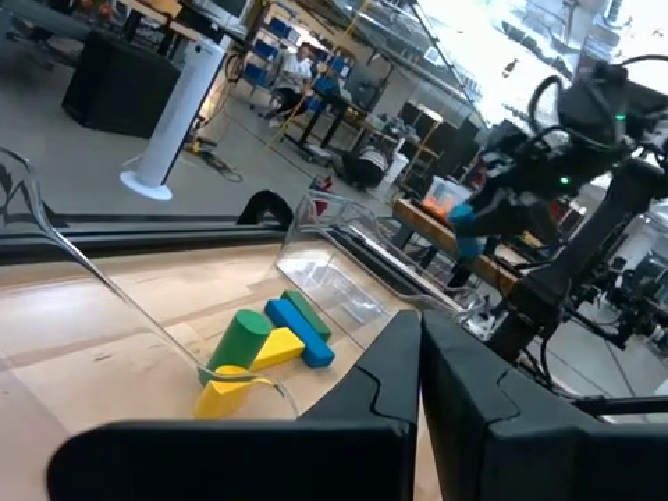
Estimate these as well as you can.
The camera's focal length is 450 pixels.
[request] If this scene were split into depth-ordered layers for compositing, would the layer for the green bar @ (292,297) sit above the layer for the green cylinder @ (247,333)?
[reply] no
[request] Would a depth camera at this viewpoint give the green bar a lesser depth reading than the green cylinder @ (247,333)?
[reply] no
